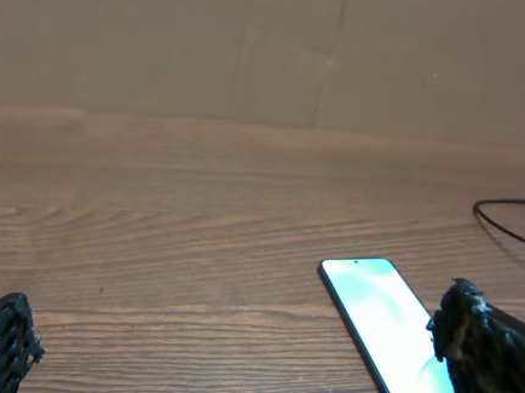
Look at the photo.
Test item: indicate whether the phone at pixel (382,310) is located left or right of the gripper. Right.
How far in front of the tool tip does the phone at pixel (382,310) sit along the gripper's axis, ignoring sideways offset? That'd be 17.3cm.
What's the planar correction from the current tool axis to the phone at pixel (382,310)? You'd move 13.1cm right and 17.0cm down.
